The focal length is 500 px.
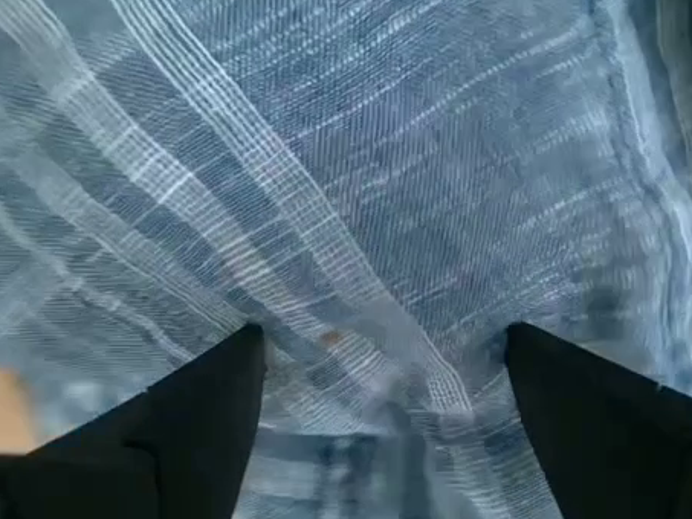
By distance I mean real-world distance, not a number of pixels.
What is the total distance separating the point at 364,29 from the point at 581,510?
0.09m

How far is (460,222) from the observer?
0.333 feet

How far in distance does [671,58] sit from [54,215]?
13.2 cm

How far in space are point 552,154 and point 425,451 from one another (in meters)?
0.07

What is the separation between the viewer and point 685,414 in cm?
6.5

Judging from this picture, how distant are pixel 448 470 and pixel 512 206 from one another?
0.07 metres

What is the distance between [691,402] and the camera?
0.225 ft

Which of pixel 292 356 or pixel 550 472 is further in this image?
pixel 292 356

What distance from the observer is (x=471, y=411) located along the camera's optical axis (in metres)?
0.11

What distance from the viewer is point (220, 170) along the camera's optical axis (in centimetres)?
10.0

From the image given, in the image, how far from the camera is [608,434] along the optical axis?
72 mm

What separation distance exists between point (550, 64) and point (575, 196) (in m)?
0.03

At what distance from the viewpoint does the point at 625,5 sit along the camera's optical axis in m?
0.09

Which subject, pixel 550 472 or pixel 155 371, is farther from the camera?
pixel 155 371

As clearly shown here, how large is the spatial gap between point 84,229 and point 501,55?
92mm

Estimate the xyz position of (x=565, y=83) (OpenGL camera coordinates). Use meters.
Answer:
(0.043, 0.034, -0.096)

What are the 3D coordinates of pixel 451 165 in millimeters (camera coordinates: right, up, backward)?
(21, 19, -99)

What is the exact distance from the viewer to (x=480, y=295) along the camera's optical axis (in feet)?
0.35

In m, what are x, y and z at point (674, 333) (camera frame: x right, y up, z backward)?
(0.075, -0.017, -0.112)

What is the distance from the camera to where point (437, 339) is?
109mm
